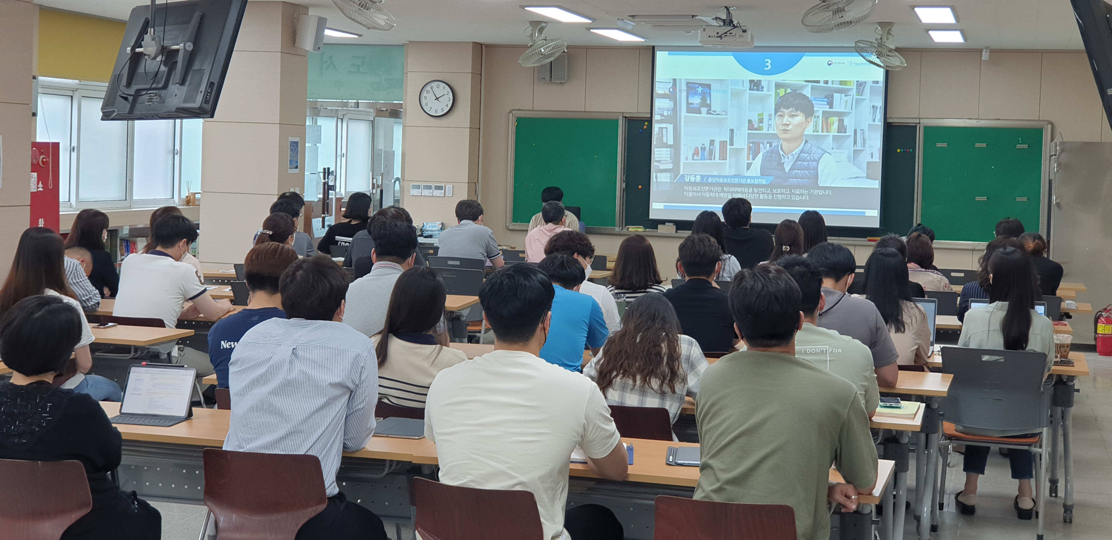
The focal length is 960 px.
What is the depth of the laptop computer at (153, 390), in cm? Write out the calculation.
Opposite edges: (110, 416), (191, 416)
True size ~ 26.2 cm
Size in pixels = 191 - 110 = 81 px
Distance from the camera = focal length * true size / size in pixels = 960 * 26.2 / 81 = 310.5 cm
